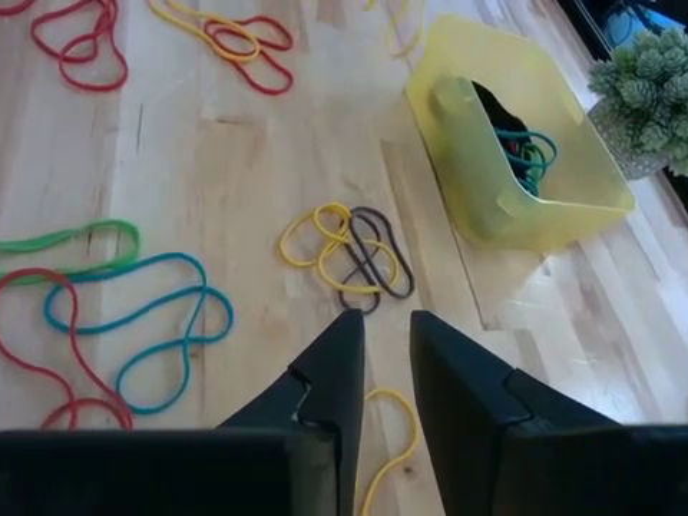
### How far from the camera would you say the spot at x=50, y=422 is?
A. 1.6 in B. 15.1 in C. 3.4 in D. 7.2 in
D

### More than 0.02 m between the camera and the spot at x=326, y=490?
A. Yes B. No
A

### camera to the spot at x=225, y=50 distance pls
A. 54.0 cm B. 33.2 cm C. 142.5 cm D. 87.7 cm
B

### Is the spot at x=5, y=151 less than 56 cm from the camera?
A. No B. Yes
B

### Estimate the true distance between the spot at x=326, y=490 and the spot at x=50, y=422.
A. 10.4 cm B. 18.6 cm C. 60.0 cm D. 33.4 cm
B

